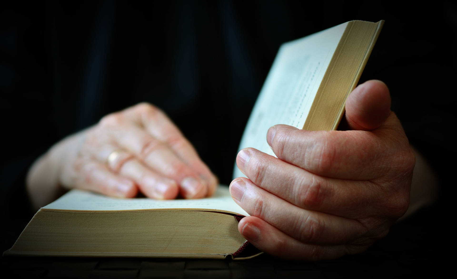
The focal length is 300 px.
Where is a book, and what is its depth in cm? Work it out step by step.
Position in the image: (215, 217)
Opposite edges: (4, 253), (382, 23)
Size in pixels = √((382 - 4)² + (253 - 23)²) = 442 px
Real size ≈ 24.0 cm
Depth = focal length · real size / size in pixels = 300 · 24.0 / 442 = 16.3 cm
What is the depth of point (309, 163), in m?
0.155
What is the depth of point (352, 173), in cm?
15.6
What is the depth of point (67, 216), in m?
0.161
